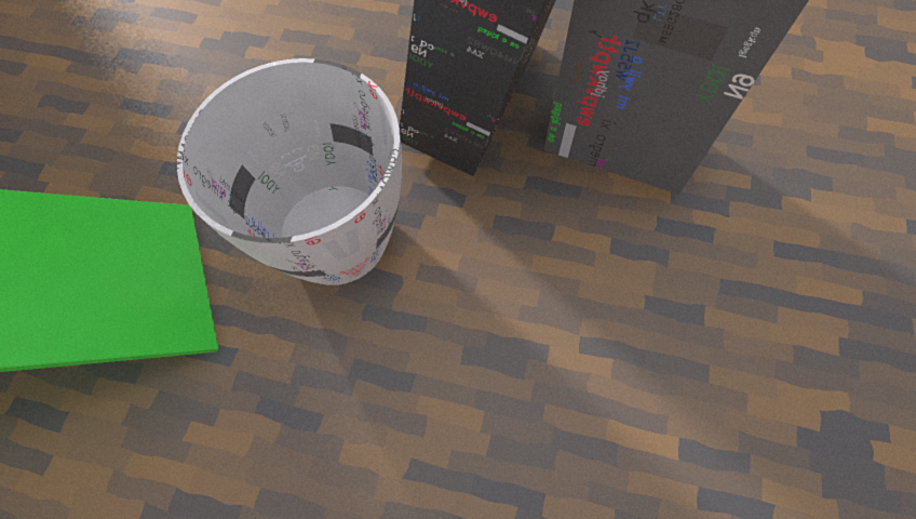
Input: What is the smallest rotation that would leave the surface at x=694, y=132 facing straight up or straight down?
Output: roughly 90 deg
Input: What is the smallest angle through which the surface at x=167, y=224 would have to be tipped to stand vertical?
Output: roughly 49 deg
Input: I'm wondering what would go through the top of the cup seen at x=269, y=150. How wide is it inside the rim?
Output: roughly 3.3 inches
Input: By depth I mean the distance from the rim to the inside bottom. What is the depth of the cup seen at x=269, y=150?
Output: roughly 3.0 inches
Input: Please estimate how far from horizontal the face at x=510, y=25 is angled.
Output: roughly 90 deg
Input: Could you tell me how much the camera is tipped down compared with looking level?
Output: roughly 66 deg
